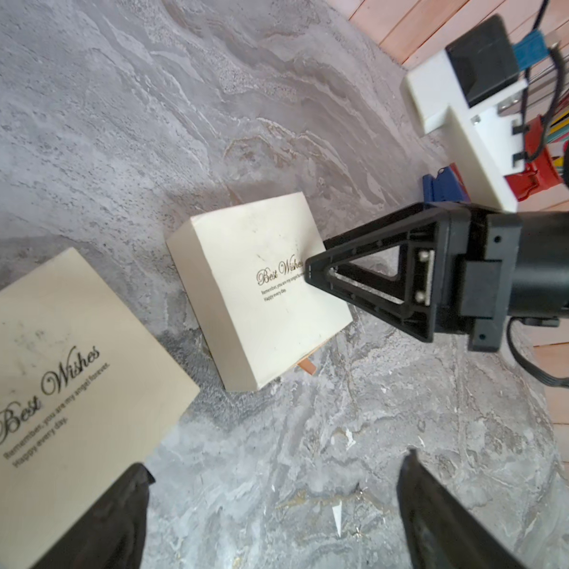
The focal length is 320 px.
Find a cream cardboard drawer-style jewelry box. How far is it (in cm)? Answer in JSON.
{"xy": [242, 250], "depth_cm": 17.5}
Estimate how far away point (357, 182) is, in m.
0.33
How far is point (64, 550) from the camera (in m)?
0.06
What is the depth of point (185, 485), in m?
0.17
